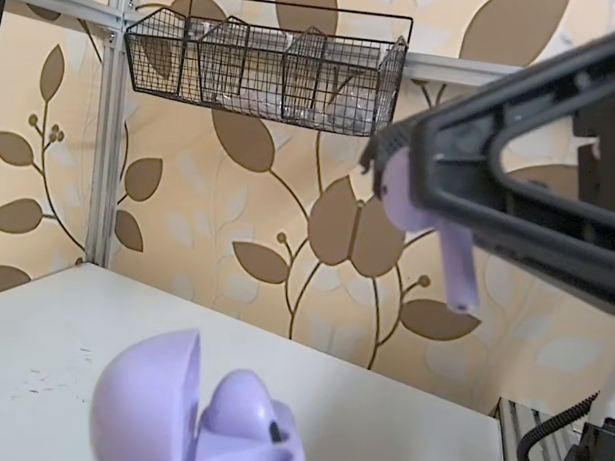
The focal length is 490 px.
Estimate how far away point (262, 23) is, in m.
0.775
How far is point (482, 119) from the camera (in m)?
0.090
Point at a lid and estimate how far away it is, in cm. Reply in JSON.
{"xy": [147, 387], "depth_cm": 7.8}
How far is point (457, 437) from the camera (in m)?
0.593
